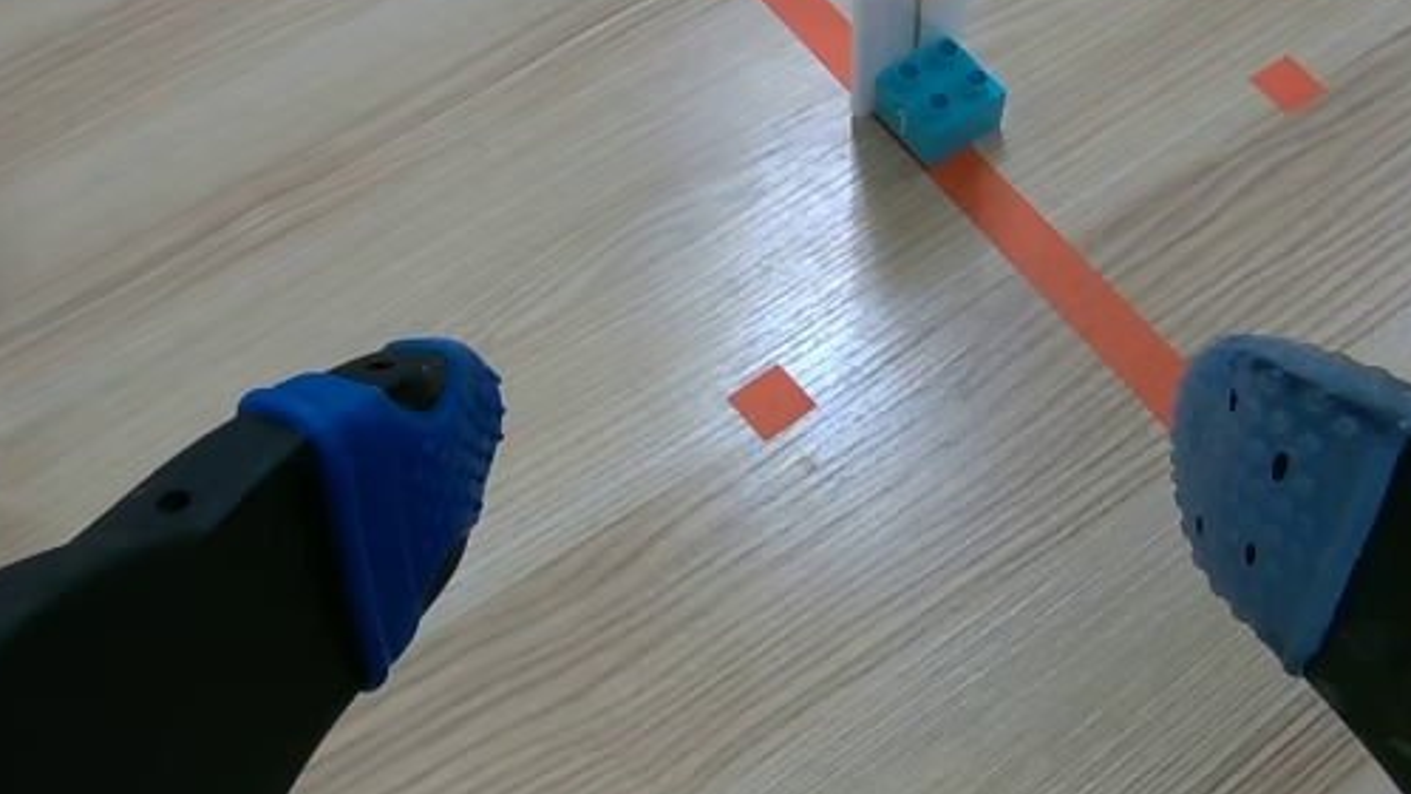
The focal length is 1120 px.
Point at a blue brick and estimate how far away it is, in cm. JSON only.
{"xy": [939, 94], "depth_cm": 37.1}
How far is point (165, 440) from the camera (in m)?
0.359
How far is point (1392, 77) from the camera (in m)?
0.387
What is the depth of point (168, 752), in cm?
8.0
